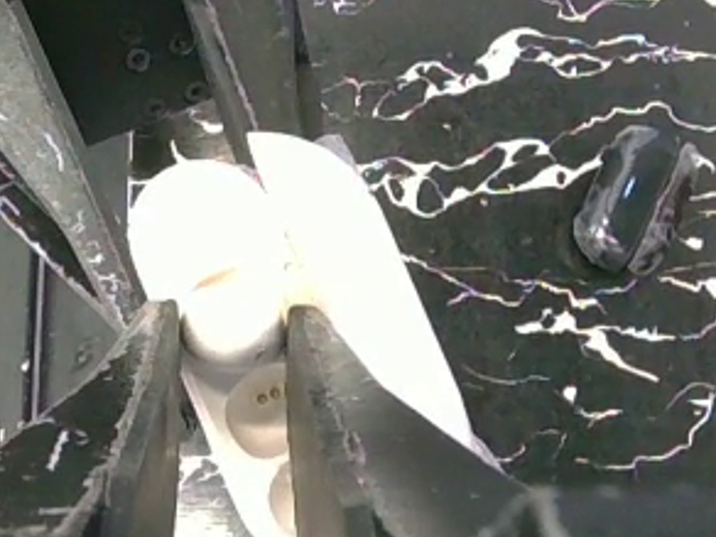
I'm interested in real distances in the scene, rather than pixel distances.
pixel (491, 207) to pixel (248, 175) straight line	306 mm
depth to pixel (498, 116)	457 mm
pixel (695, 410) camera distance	443 mm
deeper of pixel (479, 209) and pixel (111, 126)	Pixel (479, 209)
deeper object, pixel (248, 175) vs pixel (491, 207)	Pixel (491, 207)
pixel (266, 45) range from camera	157 mm
